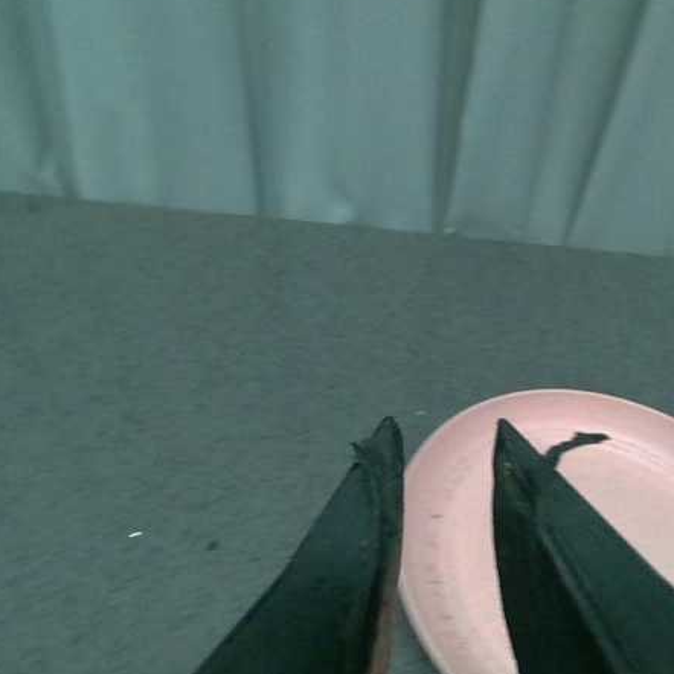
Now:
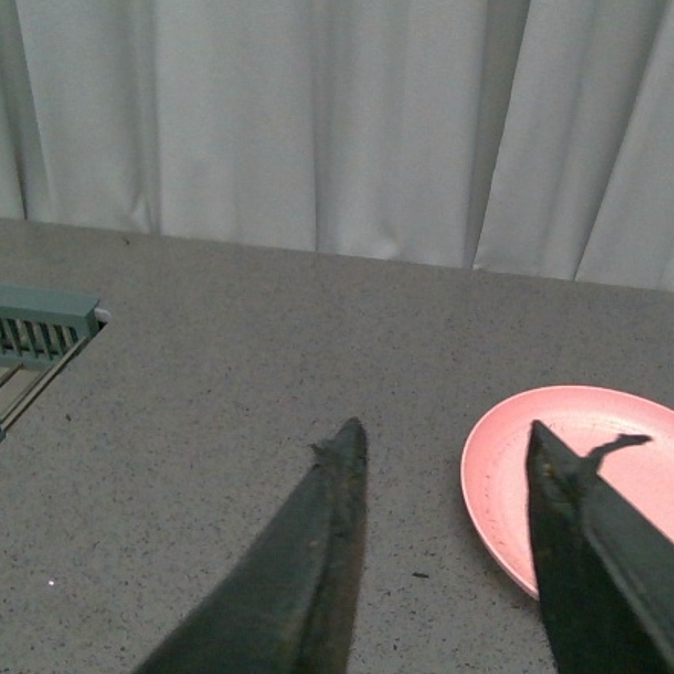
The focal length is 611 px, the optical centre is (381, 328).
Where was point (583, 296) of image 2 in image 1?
[575, 266]
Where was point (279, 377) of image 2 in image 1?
[187, 378]
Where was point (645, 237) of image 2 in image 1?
[652, 193]
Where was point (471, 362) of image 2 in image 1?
[432, 353]
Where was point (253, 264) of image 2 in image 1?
[181, 233]
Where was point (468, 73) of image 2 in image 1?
out of view
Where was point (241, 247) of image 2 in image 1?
[170, 213]
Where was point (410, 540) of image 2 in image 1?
hidden
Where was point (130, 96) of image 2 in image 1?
[20, 28]
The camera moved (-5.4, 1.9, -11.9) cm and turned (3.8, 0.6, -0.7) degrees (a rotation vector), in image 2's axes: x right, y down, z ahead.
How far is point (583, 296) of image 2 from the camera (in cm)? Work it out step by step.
In image 1: (575, 266)
Lens distortion: small
Corrected for the turn = (575, 266) rotated by (-3.8, -0.6, 0.7) degrees = (568, 309)
Shift in x = 568 − 583 = -15 px
Pixels from centre = 568 − 381 = 187 px
Depth = (focal length × move right − pixels from centre × move ahead) / shift = (611 × (-5.4) − 187 × (-11.9)) / (-15) = (-3299.4 − (-2225.3)) / (-15) = -1074.1 / (-15) = 71.6 cm
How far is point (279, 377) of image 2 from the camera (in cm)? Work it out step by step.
In image 1: (187, 378)
Lens distortion: small
Corrected for the turn = (187, 378) rotated by (-3.8, -0.6, 0.7) degrees = (178, 417)
Shift in x = 178 − 279 = -101 px
Pixels from centre = 178 − 381 = -203 px
Depth = (focal length × move right − pixels from centre × move ahead) / shift = (611 × (-5.4) − (-203) × (-11.9)) / (-101) = (-3299.4 − 2415.7) / (-101) = -5715.1 / (-101) = 56.6 cm
